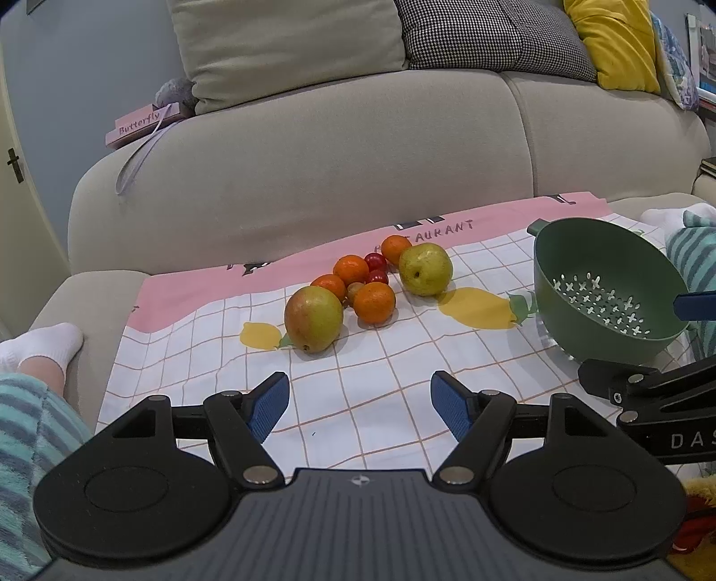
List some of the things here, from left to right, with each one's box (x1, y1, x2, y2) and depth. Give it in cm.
- beige cushion: [33, 271, 147, 430]; 43.8 cm
- beige sofa: [35, 70, 716, 426]; 51.2 cm
- beige cushion: [69, 71, 532, 274]; 51.2 cm
- pink book: [106, 103, 193, 149]; 50.0 cm
- gray plush toy: [154, 77, 198, 113]; 49.6 cm
- beige cushion: [168, 0, 405, 114]; 44.2 cm
- red grape: [364, 252, 388, 271]; 43.6 cm
- red grape: [366, 269, 389, 284]; 39.9 cm
- green apple: [399, 243, 453, 296]; 36.0 cm
- green colander: [528, 218, 687, 365]; 34.5 cm

